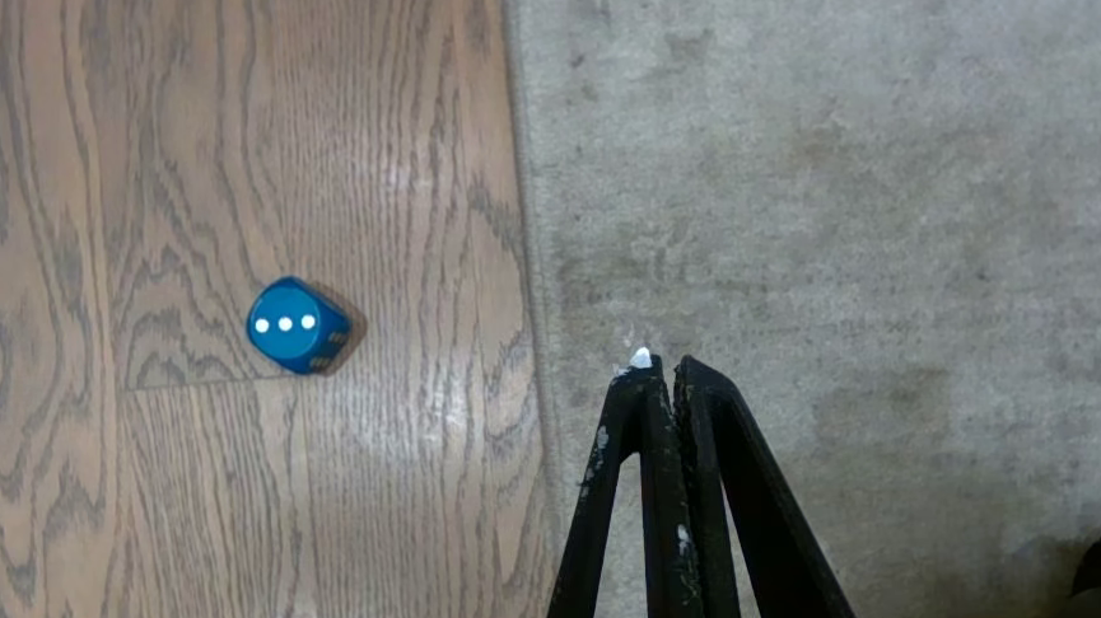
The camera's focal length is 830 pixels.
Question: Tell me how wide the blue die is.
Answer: About 59 mm.

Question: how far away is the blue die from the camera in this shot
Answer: 517 mm or so.

